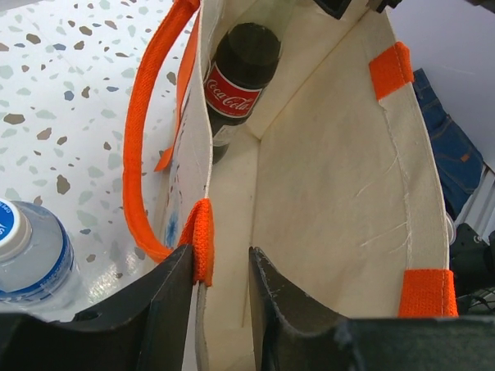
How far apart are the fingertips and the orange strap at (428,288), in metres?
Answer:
Estimated at 0.143 m.
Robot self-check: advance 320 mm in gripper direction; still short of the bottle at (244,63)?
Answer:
No.
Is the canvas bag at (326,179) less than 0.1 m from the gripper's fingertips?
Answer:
No.
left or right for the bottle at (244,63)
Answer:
Right!
